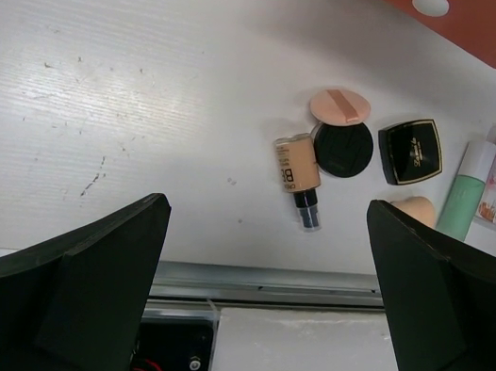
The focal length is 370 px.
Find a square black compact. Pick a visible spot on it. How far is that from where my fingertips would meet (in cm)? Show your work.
Where the fingertips would meet: at (265, 204), depth ~ 14.9 cm
Square black compact: at (409, 145), depth ~ 39.8 cm
Ahead = object depth - fingertip depth = 39.8 - 14.9 = 24.9 cm
Right of the fingertips ~ 14.4 cm
Down from the fingertips ~ -3.5 cm
Distance = sqrt(ahead**2 + right**2 + down**2) = sqrt(24.9**2 + 14.4**2 + (-3.5)**2) = 29.0 cm
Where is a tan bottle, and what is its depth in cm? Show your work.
Location: (296, 159)
Opposite edges: (291, 136), (312, 230)
Size in the image = sqrt((312 - 291)**2 + (230 - 136)**2) = 96 px
Actual size ~ 9.4 cm
Depth = focal length * actual size / size in the image = 370 * 9.4 / 96 = 36.2 cm
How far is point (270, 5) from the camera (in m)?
0.364
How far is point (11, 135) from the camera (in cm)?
30.9
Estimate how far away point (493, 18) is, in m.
0.211
